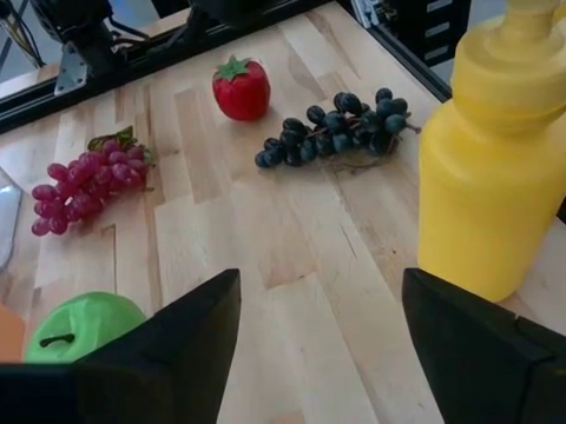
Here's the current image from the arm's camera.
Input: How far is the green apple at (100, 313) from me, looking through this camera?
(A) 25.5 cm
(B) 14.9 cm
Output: (A) 25.5 cm
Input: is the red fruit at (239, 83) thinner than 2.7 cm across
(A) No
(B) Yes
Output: (A) No
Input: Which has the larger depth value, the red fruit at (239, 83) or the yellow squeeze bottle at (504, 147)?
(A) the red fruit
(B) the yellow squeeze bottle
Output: (A) the red fruit
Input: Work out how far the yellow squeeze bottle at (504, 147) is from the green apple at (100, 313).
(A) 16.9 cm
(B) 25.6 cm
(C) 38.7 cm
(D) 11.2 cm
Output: (B) 25.6 cm
